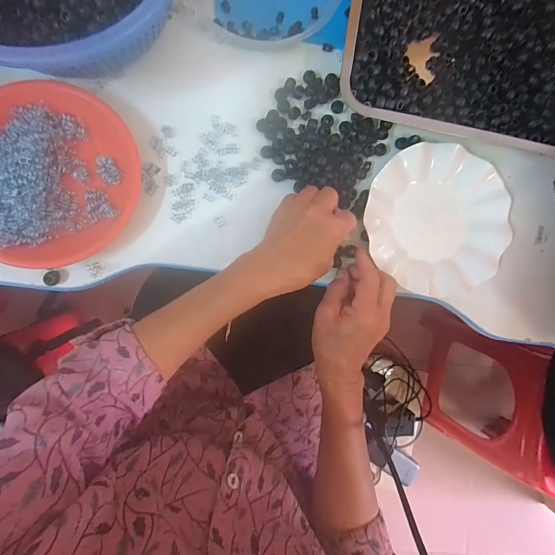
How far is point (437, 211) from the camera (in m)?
0.404
